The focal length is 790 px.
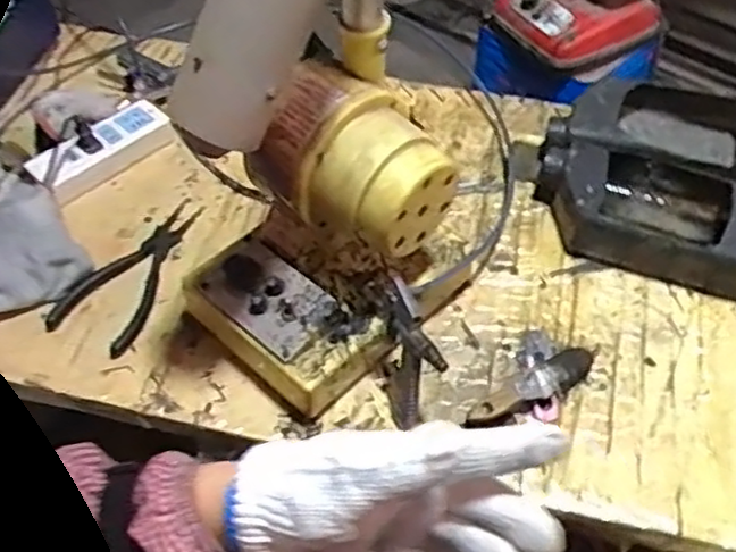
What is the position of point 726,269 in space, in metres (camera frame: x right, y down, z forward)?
(0.331, -0.006, 0.728)

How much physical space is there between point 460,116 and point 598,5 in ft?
1.342

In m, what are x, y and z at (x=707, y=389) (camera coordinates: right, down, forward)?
(0.298, 0.099, 0.692)

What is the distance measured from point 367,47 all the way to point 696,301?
15.88 inches

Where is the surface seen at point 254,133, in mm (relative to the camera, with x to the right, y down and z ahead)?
(-72, -90, 499)

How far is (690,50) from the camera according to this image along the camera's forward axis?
1.638 meters

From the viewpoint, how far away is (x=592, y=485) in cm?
63.6

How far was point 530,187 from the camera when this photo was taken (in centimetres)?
84.1

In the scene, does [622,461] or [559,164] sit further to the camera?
[559,164]

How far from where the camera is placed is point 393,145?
0.589 meters

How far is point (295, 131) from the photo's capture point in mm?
610

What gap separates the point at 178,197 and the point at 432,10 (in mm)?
1156

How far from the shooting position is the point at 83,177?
82.6 cm

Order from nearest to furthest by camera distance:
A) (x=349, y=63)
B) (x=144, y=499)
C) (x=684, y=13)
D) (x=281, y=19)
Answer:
(x=144, y=499) → (x=281, y=19) → (x=349, y=63) → (x=684, y=13)

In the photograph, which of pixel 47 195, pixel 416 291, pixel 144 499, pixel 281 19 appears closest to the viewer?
pixel 144 499

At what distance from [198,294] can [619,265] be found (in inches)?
15.72

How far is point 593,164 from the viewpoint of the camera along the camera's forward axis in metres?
0.792

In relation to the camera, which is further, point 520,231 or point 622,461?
point 520,231

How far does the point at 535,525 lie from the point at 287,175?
12.93 inches

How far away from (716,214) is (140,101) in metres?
0.625

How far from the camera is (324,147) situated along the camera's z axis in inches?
22.76

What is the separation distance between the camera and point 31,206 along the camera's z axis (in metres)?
0.778

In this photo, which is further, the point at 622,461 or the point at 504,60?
the point at 504,60
